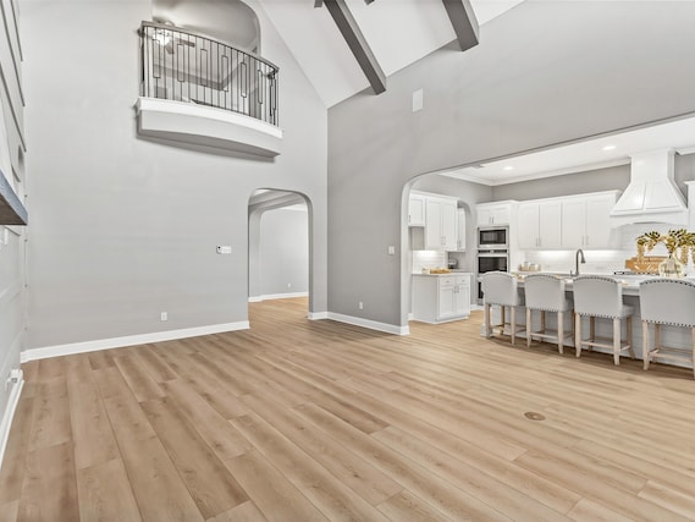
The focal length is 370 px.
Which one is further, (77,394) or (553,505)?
(77,394)

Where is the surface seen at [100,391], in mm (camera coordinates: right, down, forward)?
(-2231, 1183, 3376)

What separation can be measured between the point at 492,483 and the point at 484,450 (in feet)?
1.13

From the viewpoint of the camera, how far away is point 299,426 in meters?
2.67

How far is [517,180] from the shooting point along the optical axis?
8822mm

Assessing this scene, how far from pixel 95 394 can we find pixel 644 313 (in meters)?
5.57

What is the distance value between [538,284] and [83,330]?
235 inches

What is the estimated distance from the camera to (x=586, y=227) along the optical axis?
752 centimetres

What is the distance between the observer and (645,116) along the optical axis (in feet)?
11.0

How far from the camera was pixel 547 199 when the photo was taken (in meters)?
8.09

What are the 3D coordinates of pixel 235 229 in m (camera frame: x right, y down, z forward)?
(-1.83, -0.52, 6.05)

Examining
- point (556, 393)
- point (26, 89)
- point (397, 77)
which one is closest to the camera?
point (556, 393)

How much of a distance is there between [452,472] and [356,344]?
3.10 m

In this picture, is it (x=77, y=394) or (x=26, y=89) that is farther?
(x=26, y=89)

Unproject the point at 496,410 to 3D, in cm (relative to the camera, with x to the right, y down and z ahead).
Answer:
(119, 119, 293)

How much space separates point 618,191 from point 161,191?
826 centimetres

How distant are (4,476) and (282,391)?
182 cm

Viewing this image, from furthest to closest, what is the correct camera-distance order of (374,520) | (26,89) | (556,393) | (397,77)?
1. (397,77)
2. (26,89)
3. (556,393)
4. (374,520)

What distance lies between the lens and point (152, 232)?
529 cm

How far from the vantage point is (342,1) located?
5365mm

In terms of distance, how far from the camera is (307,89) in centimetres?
697

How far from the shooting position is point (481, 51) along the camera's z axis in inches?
182

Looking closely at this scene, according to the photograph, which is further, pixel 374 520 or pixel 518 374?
pixel 518 374
